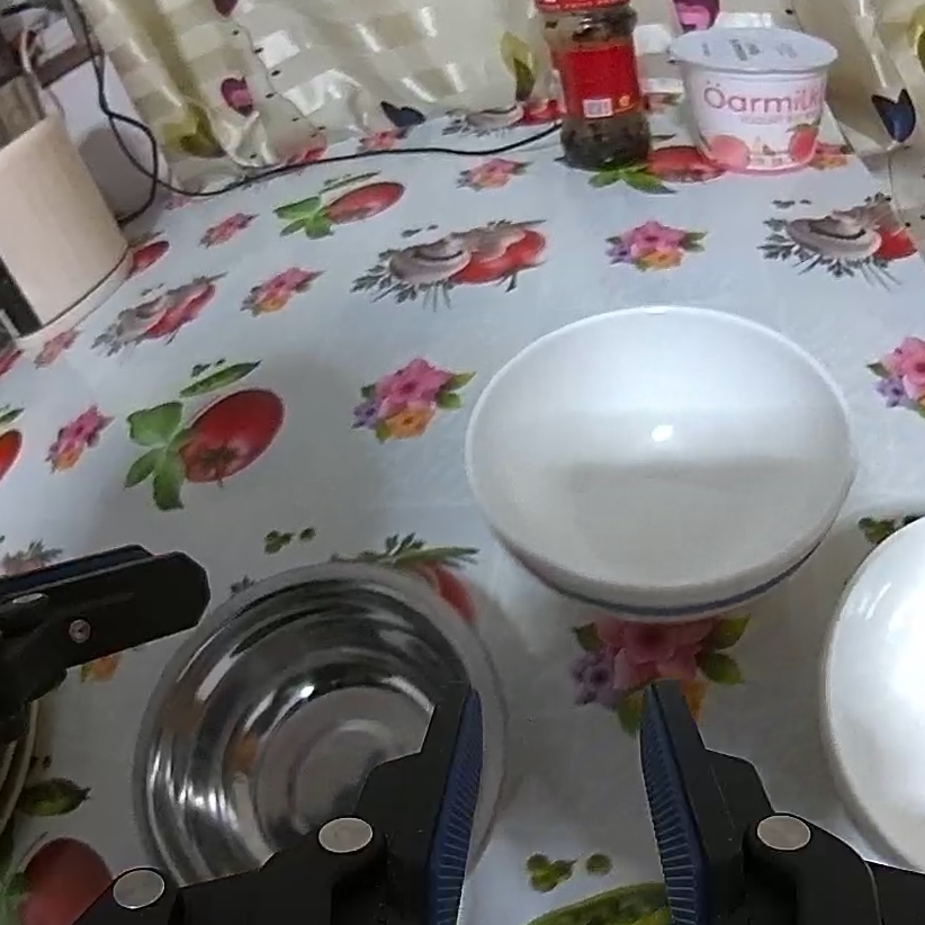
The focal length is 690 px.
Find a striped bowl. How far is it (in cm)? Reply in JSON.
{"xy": [658, 454], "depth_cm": 23.2}
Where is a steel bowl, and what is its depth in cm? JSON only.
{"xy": [294, 736], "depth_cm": 22.9}
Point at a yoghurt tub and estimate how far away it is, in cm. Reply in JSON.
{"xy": [759, 99], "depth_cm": 36.6}
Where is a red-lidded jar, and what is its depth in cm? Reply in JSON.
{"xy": [598, 74], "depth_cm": 38.6}
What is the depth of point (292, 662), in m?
0.227
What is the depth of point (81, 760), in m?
0.235
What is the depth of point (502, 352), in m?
0.334
